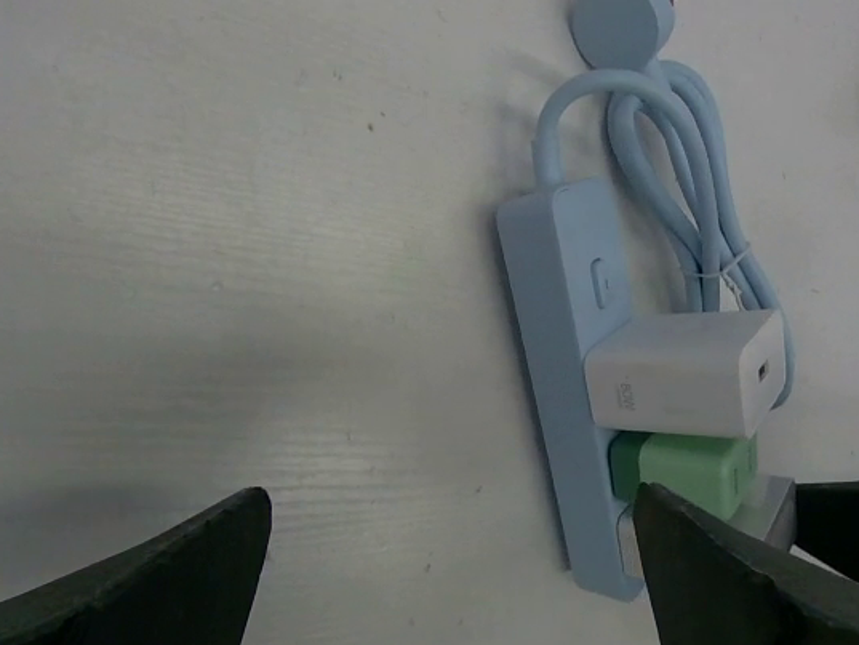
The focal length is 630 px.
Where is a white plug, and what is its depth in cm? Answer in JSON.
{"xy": [680, 375], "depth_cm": 20.6}
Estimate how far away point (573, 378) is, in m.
0.23
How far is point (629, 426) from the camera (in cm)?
22.7
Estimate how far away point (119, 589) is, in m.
0.09
